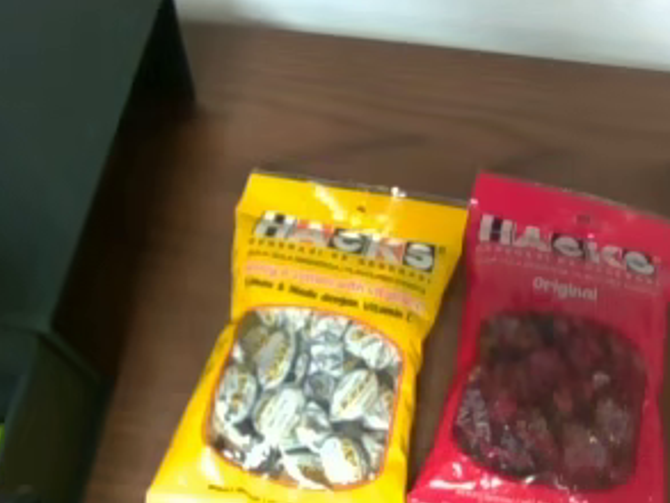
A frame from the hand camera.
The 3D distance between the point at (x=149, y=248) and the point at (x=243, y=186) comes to fifty-nine millimetres.
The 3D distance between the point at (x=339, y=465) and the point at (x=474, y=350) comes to seventy-nine millimetres.
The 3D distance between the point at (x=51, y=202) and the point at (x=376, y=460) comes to one hundred seventy-two millimetres.
